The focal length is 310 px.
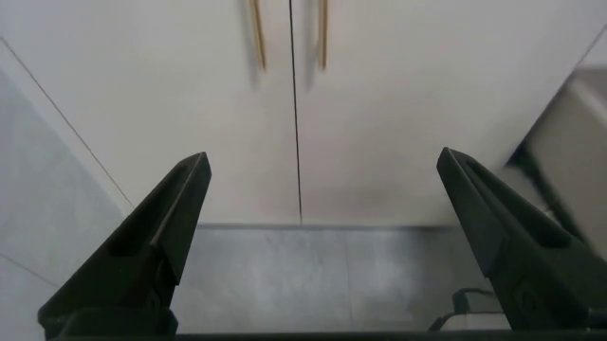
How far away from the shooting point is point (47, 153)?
1.707 feet

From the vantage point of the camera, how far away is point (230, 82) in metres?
0.428

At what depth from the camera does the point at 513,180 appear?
0.589 m

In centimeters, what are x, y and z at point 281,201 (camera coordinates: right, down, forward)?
(-4.3, 5.9, 64.8)

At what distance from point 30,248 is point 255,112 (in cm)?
44.6

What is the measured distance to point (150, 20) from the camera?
1.191 ft

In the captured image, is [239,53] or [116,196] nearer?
[239,53]

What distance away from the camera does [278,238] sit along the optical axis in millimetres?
824

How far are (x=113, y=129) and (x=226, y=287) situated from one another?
442 millimetres

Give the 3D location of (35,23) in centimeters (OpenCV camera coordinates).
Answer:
(-32.2, -18.2, 37.1)

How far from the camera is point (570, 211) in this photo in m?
0.450

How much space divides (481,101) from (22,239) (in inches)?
29.66

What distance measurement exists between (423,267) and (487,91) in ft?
1.622

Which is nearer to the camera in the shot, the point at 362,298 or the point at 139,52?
the point at 139,52

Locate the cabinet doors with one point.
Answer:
(294, 104)

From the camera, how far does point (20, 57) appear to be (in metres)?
0.407

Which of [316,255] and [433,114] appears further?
[316,255]

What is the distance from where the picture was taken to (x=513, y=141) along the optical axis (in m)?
0.514
